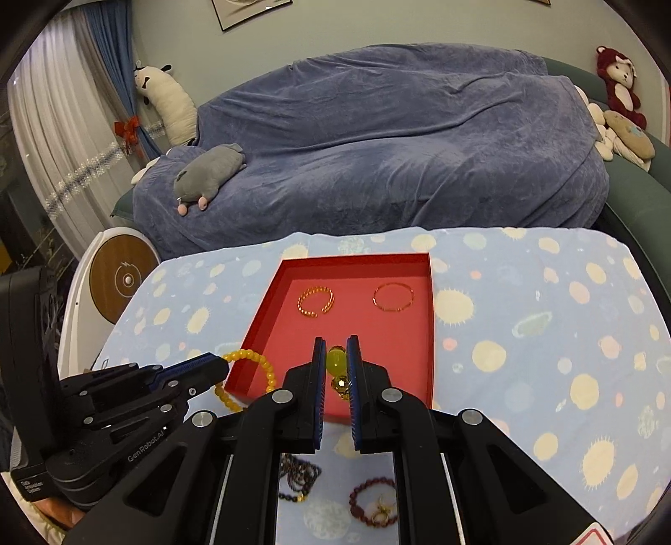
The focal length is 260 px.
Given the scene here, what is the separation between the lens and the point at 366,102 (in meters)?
1.01

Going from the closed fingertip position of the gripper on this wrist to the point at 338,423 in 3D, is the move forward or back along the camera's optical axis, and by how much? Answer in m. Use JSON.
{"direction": "forward", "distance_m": 0.142}

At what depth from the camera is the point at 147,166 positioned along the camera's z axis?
112.5cm

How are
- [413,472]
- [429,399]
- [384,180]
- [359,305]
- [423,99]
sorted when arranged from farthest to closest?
[423,99], [384,180], [359,305], [429,399], [413,472]

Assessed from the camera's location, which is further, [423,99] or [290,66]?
[290,66]

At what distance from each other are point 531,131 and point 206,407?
1367mm

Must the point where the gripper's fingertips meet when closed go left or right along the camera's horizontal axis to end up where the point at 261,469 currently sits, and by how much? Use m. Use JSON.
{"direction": "left", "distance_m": 0.018}

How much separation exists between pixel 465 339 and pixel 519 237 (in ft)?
0.85

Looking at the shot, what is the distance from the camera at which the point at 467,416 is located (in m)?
0.06

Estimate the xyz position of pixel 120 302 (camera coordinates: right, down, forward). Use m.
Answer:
(-1.014, 0.096, 0.907)

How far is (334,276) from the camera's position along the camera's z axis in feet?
1.44

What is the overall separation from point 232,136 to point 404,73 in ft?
3.37

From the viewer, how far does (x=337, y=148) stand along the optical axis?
105.1cm

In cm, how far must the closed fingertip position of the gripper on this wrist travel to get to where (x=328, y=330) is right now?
24.5

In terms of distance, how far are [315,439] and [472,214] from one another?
94.3cm

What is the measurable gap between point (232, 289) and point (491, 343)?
0.47m

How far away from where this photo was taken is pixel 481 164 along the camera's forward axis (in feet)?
2.43

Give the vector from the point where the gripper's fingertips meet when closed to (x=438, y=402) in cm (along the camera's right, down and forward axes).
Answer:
(11.6, 10.2, 13.2)

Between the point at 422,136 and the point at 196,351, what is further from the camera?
the point at 422,136

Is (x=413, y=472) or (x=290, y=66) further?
(x=290, y=66)

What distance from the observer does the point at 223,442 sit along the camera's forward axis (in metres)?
0.06

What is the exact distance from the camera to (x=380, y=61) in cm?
95.4

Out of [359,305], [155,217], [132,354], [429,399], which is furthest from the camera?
[155,217]

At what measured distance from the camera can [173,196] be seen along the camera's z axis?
1073 millimetres

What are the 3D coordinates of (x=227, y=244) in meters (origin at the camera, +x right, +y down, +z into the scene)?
(-0.482, -0.165, 1.068)

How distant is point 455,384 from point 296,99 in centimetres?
137.5

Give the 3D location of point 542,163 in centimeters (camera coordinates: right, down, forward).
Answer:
(76.4, -44.1, 66.1)
